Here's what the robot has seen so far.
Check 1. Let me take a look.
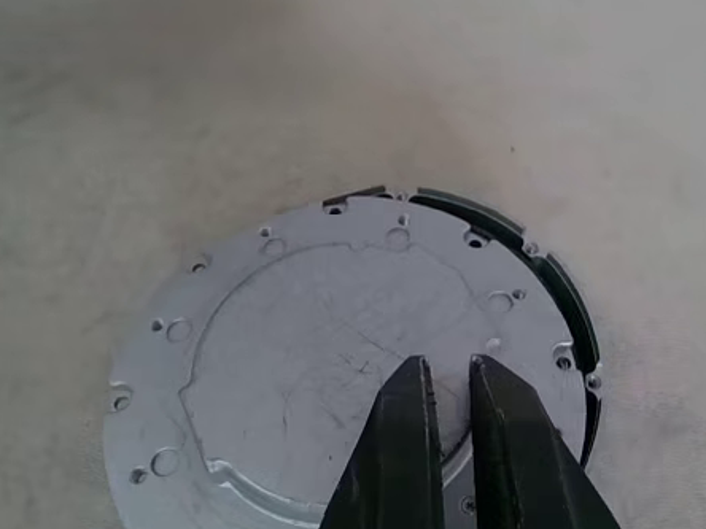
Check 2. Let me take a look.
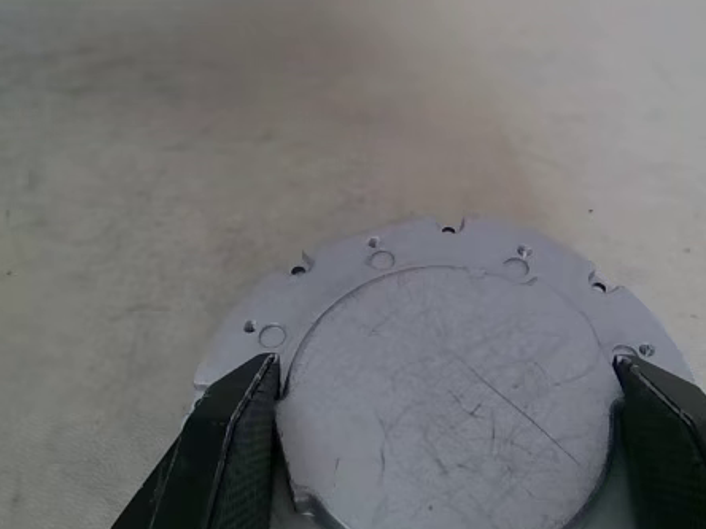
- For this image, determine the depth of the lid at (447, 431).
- 9.2 cm
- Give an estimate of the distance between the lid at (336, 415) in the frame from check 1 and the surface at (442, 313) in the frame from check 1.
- 2.7 cm
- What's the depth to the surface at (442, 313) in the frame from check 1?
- 11.3 cm
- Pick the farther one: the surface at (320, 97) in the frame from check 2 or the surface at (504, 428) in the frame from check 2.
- The surface at (320, 97) in the frame from check 2
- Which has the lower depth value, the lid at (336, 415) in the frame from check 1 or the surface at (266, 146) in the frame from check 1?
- The lid at (336, 415) in the frame from check 1
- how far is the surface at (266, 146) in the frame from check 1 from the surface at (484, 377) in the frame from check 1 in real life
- 11.9 cm
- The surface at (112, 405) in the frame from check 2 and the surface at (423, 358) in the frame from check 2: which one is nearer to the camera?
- The surface at (423, 358) in the frame from check 2
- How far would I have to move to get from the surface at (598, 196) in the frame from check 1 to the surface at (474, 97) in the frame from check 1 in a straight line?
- 5.1 cm
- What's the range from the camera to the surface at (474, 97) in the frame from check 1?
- 19.2 cm
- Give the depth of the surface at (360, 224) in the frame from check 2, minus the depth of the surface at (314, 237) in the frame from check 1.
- 4.0 cm
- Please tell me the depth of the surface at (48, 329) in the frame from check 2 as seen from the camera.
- 15.0 cm
